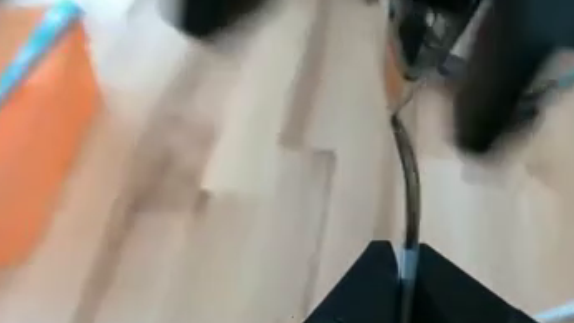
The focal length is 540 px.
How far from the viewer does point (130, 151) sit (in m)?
0.401

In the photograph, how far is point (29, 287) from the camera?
0.335m

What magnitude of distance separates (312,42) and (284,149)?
0.126 m

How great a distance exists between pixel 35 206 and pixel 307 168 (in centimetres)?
17.9

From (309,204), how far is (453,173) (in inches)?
3.97

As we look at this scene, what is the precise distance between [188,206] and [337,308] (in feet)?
0.977

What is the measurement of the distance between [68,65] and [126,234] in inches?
5.21

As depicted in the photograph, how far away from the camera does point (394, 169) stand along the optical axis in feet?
1.198

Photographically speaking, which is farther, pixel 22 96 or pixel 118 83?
pixel 118 83

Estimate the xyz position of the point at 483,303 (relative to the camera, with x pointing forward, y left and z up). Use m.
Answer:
(0.073, -0.028, -0.020)

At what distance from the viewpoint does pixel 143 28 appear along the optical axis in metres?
0.501

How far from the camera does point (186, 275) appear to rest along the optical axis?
1.077 ft

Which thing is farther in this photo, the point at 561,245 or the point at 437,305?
the point at 561,245

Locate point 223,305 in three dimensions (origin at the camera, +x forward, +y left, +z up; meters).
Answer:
(0.312, 0.035, -0.083)

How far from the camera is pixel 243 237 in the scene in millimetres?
342

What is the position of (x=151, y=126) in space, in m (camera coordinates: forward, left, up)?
(0.416, 0.099, 0.026)

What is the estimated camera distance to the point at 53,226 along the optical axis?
0.364 metres

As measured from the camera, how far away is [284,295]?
312 millimetres

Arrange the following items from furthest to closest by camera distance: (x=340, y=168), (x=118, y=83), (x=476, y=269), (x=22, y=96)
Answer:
(x=118, y=83)
(x=22, y=96)
(x=340, y=168)
(x=476, y=269)

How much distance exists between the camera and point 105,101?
1.444ft

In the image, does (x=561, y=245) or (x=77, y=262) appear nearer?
(x=561, y=245)

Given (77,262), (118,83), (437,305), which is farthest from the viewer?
(118,83)

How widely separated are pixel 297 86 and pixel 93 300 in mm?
213
